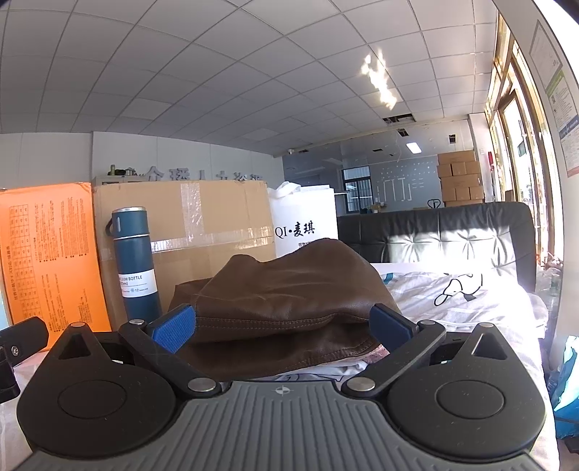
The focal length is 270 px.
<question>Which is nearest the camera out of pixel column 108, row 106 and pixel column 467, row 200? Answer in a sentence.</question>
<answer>The nearer to the camera, of pixel column 108, row 106 and pixel column 467, row 200, is pixel column 108, row 106.</answer>
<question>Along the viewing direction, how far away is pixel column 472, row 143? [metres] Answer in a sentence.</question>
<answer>From the lens, pixel column 472, row 143 is about 3.75 meters away.</answer>
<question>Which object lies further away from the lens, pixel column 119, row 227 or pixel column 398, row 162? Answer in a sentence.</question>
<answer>Between pixel column 119, row 227 and pixel column 398, row 162, the more distant from the lens is pixel column 398, row 162.</answer>
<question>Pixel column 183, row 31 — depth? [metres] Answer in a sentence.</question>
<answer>By my estimate, pixel column 183, row 31 is 1.68 meters from the camera.</answer>
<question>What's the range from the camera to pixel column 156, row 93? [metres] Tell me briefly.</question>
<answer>Pixel column 156, row 93 is at a depth of 2.66 meters.</answer>
